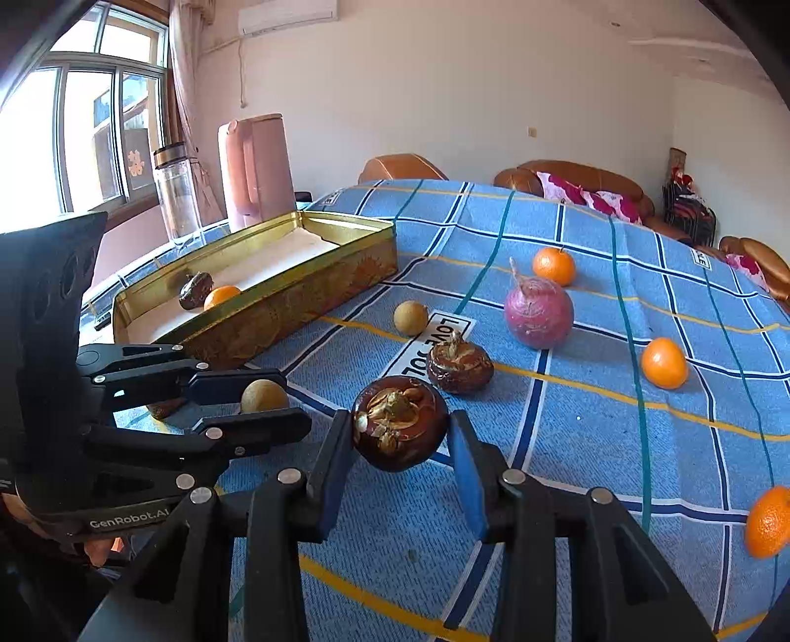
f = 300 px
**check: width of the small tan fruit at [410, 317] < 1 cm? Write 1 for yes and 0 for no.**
0

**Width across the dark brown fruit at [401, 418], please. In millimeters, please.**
Close to 36 mm.

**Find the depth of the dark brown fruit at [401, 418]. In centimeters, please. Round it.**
11 cm from the camera.

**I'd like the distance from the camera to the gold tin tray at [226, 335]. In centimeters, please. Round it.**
That's 19 cm.

